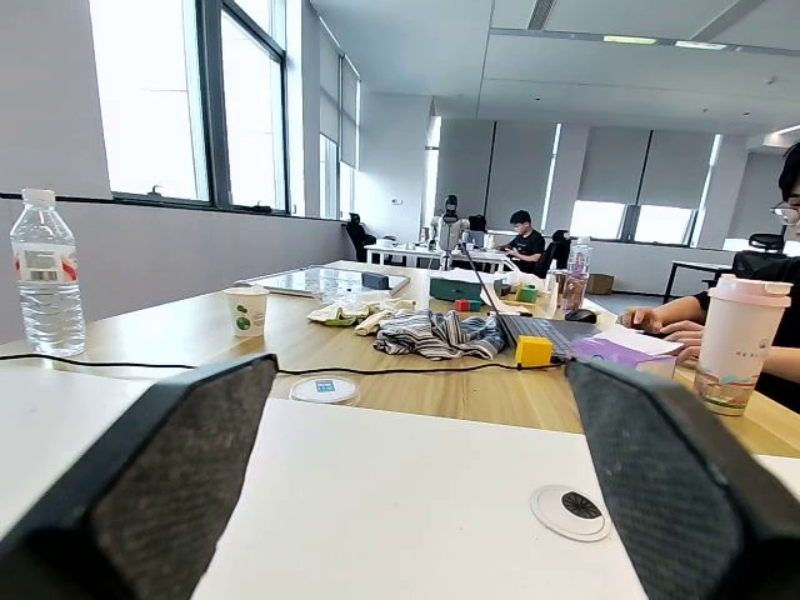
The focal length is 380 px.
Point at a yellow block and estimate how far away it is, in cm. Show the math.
Pixel: (534, 350)
Endpoints: (516, 351), (551, 351)
Span in the image = 551 - 516 = 35 px
True span ≈ 5.8 cm
Depth = focal length × true span / span in the image = 380 × 5.8 / 35 = 63.0 cm
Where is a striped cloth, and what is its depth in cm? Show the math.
Pixel: (438, 336)
Endpoints: (378, 332), (504, 338)
Span in the image = √((504 - 378)² + (338 - 332)²) = 126 px
True span ≈ 25.0 cm
Depth = focal length × true span / span in the image = 380 × 25.0 / 126 = 75.4 cm
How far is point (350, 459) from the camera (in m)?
0.34
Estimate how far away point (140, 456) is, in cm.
5.3
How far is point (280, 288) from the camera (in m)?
1.06
